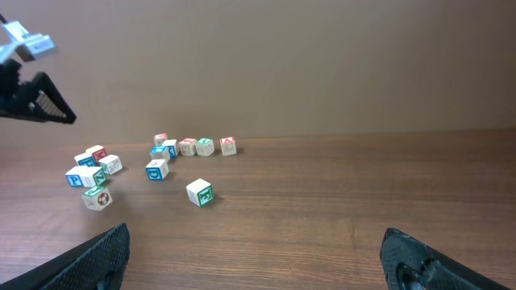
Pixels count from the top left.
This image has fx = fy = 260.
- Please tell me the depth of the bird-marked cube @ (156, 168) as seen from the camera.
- roughly 19.8 in
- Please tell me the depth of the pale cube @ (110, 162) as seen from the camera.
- roughly 21.5 in
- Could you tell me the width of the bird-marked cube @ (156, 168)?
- roughly 1.6 in
